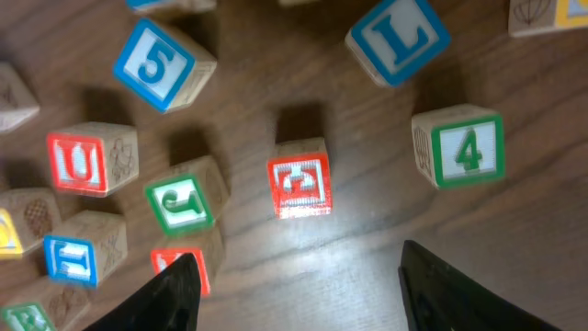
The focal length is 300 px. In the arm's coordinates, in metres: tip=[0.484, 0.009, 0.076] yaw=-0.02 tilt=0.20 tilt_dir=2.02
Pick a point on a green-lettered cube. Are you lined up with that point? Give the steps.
Green-lettered cube: at (188, 194)
Going straight down, the gripper lands at: (301, 208)
Gap right in the image ≈ -0.057 m
Gap up in the image ≈ 0.005 m
Image right, in the arm's axes = (cos(yaw), sin(yaw)) = (cos(-0.02), sin(-0.02)) = (1.000, -0.020)
Image up, in the arm's axes = (-sin(yaw), cos(yaw)) = (0.020, 1.000)
Move = gap right × image right + gap up × image up = -0.057 × (1.000, -0.020) + 0.005 × (0.020, 1.000) = (-0.057, 0.006) m
Goal = tip + move = (0.484, 0.009) + (-0.057, 0.006) = (0.427, 0.015) m
Length of the move = √((-0.057)² + 0.006²) = 0.057 m
Lined up (within 0.02 m)? 0.057 ≥ 0.02, so no
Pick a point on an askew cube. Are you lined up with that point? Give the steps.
Askew cube: at (299, 174)
Going straight down, the gripper lands at: (301, 208)
Gap right in the image ≈ -0.001 m
Gap up in the image ≈ 0.018 m
Image right, in the arm's axes = (cos(yaw), sin(yaw)) = (cos(-0.02), sin(-0.02)) = (1.000, -0.020)
Image up, in the arm's axes = (-sin(yaw), cos(yaw)) = (0.020, 1.000)
Move = gap right × image right + gap up × image up = -0.001 × (1.000, -0.020) + 0.018 × (0.020, 1.000) = (-0.001, 0.018) m
Goal = tip + move = (0.484, 0.009) + (-0.001, 0.018) = (0.483, 0.027) m
Length of the move = √((-0.001)² + 0.018²) = 0.018 m
Lined up (within 0.02 m)? 0.018 < 0.02, so yes
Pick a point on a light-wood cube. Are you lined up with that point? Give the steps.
Light-wood cube: at (84, 246)
Going straight down, the gripper lands at: (301, 208)
Gap right in the image ≈ -0.122 m
Gap up in the image ≈ -0.030 m
Image right, in the arm's axes = (cos(yaw), sin(yaw)) = (cos(-0.02), sin(-0.02)) = (1.000, -0.020)
Image up, in the arm's axes = (-sin(yaw), cos(yaw)) = (0.020, 1.000)
Move = gap right × image right + gap up × image up = -0.122 × (1.000, -0.020) + (-0.030) × (0.020, 1.000) = (-0.123, -0.028) m
Goal = tip + move = (0.484, 0.009) + (-0.123, -0.028) = (0.361, -0.019) m
Length of the move = √((-0.123)² + (-0.028)²) = 0.126 m
Lined up (within 0.02 m)? 0.126 ≥ 0.02, so no
